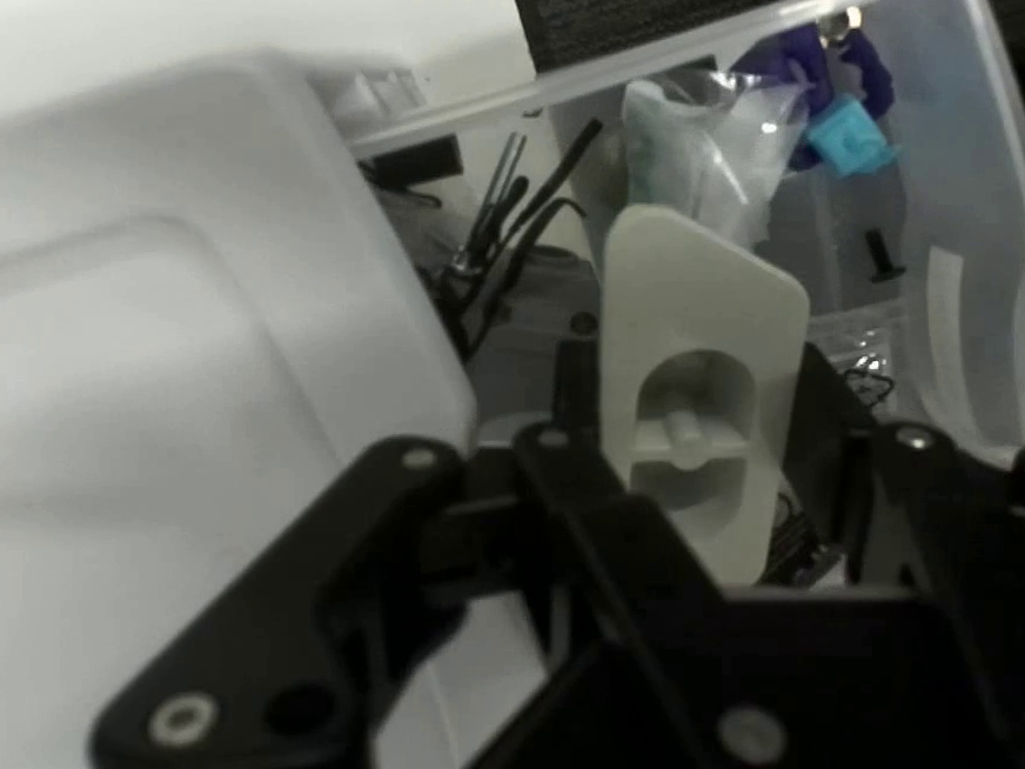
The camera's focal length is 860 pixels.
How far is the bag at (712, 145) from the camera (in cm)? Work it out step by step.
Physical span ~ 3.4 cm
Opposite edges: (623, 112), (783, 172)
Apparent span = sqrt((783 - 623)**2 + (172 - 112)**2) = 171 px
Distance from the camera = focal length * physical span / apparent span = 860 * 3.4 / 171 = 17.1 cm
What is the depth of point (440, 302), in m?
0.173
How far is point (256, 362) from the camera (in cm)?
13.3
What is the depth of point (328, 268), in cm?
12.8
